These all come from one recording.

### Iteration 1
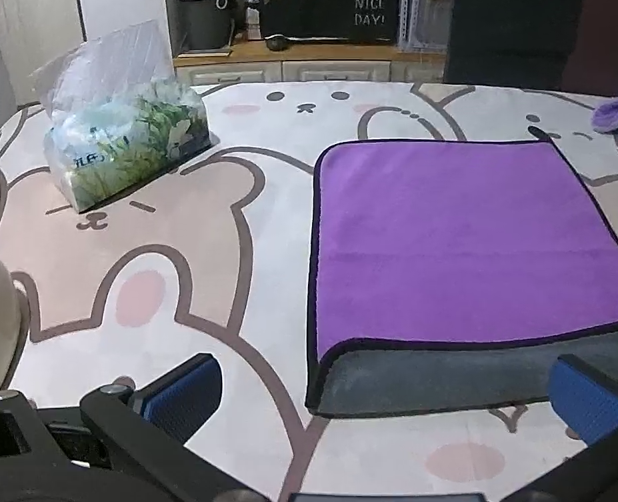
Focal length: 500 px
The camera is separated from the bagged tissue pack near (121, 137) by 469 millimeters.
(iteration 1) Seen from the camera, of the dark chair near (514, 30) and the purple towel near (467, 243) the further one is the dark chair.
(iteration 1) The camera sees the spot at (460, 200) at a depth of 465 millimeters.

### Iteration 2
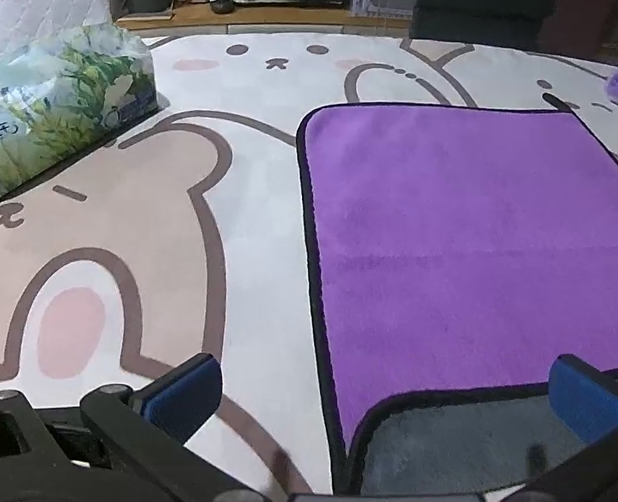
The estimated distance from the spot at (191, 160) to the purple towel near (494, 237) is 228 millimeters.
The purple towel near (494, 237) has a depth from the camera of 318 millimeters.
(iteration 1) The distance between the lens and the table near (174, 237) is 452 millimeters.
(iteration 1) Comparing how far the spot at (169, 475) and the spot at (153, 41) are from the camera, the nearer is the spot at (169, 475).
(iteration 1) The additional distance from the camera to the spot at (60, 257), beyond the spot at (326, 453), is 143 millimeters.
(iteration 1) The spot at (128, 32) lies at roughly 464 millimeters from the camera.
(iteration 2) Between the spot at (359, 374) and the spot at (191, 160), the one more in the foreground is the spot at (359, 374).
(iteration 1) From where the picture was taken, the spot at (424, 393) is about 308 millimeters away.
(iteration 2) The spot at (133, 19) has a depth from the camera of 1855 millimeters.
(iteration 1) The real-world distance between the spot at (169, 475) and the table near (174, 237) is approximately 397 millimeters.
